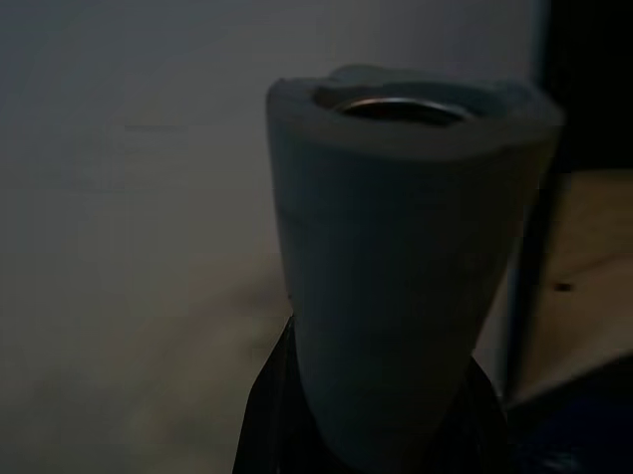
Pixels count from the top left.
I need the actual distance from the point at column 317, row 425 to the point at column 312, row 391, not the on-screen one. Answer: Approx. 0.7 centimeters
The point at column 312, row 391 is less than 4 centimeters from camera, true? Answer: No
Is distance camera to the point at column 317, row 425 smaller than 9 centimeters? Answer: Yes
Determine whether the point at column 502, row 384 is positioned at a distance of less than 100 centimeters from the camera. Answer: Yes
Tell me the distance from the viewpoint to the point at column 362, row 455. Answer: Approx. 6.4 centimeters
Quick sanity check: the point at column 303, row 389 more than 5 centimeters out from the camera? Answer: Yes
